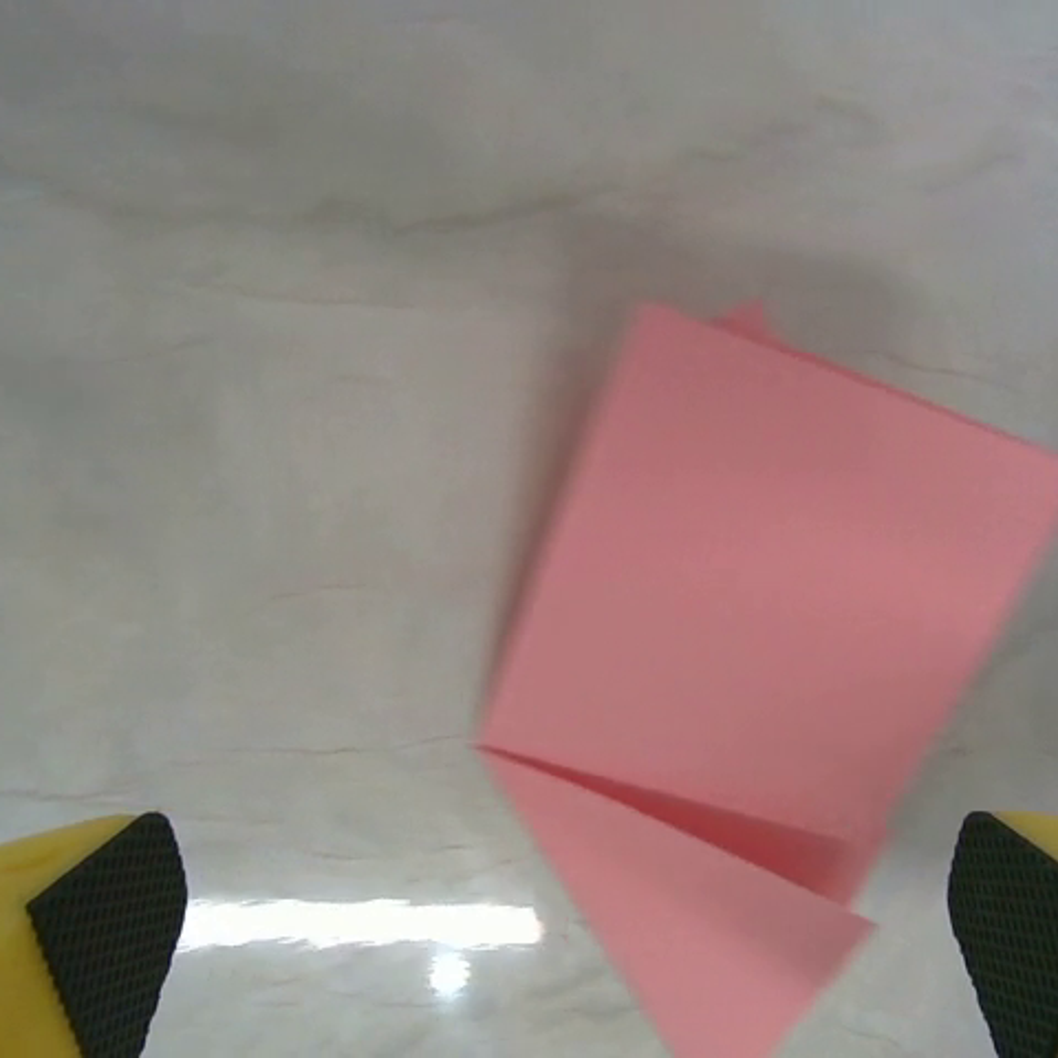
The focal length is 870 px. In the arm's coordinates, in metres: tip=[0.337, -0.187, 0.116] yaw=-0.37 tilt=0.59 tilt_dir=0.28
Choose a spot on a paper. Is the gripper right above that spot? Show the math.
Paper: pixel (792, 552)
Where the gripper would land: (339, 660)
Error right in the picture ≈ 0.086 m
Error up in the picture ≈ 0.021 m
Picture right, in the arm's axes = (cos(yaw), sin(yaw)) = (cos(-0.37), sin(-0.37)) = (0.932, -0.362)
Picture up, in the arm's axes = (-sin(yaw), cos(yaw)) = (0.362, 0.932)
Move = error right × picture right + error up × picture up = 0.086 × (0.932, -0.362) + 0.021 × (0.362, 0.932) = (0.088, -0.012) m
New position = tip + move = (0.337, -0.187) + (0.088, -0.012) = (0.425, -0.199) m
Length of the move = √(0.088² + (-0.012)²) = 0.089 m
Lined up (within 0.02 m)? 0.089 ≥ 0.02, so no
